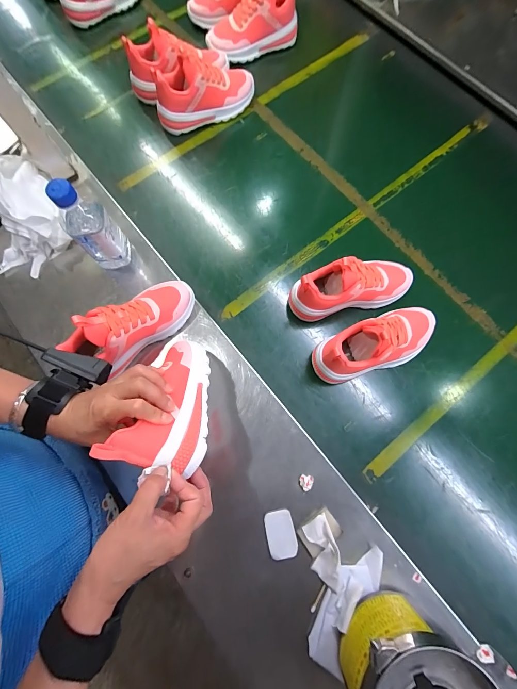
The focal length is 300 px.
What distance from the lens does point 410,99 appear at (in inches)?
29.76

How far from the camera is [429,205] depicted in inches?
33.19

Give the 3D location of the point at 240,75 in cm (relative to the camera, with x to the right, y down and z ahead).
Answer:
(-3.7, -56.2, 62.2)

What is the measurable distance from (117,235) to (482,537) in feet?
2.36

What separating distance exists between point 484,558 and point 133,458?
504mm

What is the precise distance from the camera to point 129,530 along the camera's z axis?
0.25 metres

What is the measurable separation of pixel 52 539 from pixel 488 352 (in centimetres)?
68.0

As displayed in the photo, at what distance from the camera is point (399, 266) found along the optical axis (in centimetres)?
51.9

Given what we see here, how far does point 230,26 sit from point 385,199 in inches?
20.30

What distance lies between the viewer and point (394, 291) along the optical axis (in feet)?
1.65

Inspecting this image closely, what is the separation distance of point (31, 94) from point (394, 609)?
1127mm

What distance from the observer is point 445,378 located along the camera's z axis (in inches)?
19.96

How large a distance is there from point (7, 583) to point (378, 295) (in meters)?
0.56

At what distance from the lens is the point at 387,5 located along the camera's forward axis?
0.70 metres

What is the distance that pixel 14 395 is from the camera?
0.30 m

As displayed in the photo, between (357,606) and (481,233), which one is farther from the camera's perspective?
(481,233)

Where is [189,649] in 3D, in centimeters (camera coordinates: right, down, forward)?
(-22.4, 99.2, 96.8)

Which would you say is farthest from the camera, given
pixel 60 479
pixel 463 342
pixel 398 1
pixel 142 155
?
pixel 398 1

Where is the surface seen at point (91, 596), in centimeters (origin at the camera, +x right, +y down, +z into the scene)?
(-13.1, 19.7, 23.2)

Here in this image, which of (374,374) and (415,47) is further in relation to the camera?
(415,47)

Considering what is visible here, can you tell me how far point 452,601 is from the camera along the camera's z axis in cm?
40.7

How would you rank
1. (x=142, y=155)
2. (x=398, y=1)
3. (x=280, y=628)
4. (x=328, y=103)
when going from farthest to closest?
(x=328, y=103) → (x=398, y=1) → (x=142, y=155) → (x=280, y=628)

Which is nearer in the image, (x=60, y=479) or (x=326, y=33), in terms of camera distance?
(x=60, y=479)
